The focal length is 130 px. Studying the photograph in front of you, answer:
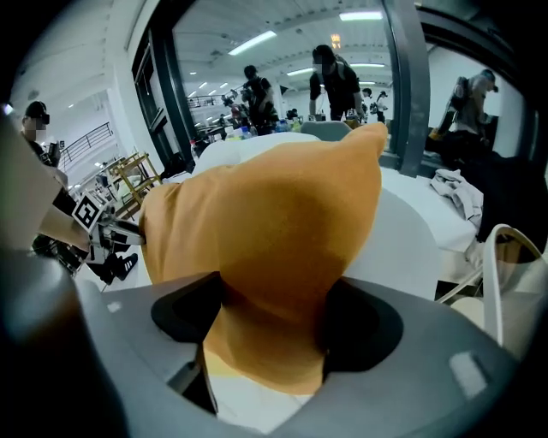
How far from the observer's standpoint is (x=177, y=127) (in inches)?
36.91

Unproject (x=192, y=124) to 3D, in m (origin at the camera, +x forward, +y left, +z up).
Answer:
(1.021, 0.829, 0.934)

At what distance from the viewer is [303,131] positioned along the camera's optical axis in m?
0.89

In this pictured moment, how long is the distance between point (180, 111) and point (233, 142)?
129.2cm

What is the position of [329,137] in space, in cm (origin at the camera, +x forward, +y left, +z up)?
(84.0, -41.1, 59.3)

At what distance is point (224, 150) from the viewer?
0.31 meters

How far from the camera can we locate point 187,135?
103.7 centimetres

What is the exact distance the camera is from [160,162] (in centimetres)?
153.9

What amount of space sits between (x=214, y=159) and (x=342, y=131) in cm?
93.7

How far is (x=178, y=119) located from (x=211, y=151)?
1.21 meters

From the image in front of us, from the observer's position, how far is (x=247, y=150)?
0.915 feet

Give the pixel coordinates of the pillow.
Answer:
[274, 215]

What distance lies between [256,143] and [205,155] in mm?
184

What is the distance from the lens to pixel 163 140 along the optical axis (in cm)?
143.4

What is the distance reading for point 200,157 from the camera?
13.96 inches
